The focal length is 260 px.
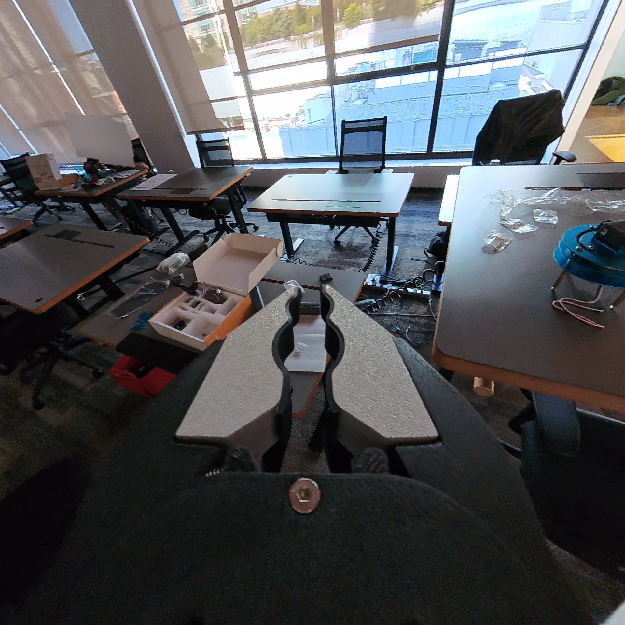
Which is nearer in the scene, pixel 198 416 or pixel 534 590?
pixel 534 590

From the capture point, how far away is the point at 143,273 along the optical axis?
116.50 inches

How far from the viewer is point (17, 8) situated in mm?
3801

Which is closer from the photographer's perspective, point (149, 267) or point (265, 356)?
point (265, 356)

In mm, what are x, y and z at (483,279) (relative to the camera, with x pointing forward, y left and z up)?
(461, -301, 58)

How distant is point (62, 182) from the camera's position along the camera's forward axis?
3.15 meters

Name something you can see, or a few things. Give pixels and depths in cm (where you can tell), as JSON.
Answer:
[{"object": "red bin", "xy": [138, 375]}, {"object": "blue round assembly", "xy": [591, 250], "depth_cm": 36.4}, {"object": "low dark desk", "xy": [341, 280], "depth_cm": 126.8}, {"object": "foam insert", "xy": [202, 304], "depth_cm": 117.4}]

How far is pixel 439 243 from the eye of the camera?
7.477 ft

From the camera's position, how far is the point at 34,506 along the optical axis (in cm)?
95.3

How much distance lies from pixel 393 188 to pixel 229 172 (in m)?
1.65

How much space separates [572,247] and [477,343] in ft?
0.64

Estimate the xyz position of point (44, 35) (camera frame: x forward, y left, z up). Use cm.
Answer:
(394.5, 403.8, 417.0)

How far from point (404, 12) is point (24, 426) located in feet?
15.64

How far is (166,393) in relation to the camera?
0.07 m

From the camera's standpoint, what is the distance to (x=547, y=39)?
2410 mm

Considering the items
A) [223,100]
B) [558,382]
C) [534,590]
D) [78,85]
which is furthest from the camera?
[78,85]

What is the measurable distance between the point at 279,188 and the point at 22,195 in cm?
496.7

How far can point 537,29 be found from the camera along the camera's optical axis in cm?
239.1
